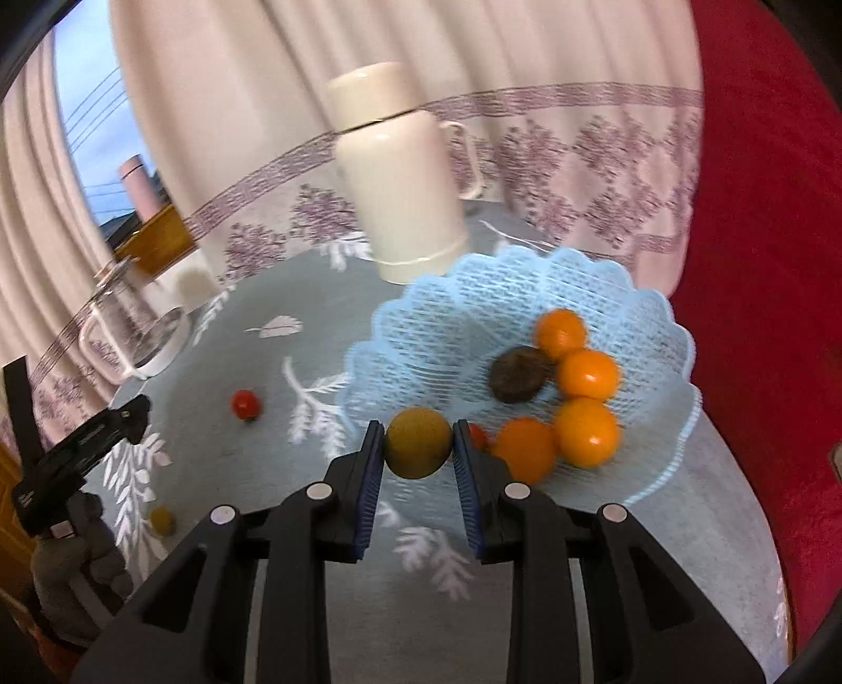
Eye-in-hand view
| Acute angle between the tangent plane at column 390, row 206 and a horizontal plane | 87° |
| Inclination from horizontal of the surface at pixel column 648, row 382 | 49° |
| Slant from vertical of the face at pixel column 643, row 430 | 39° |
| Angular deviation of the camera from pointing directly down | 48° |
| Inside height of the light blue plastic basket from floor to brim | 52 mm |
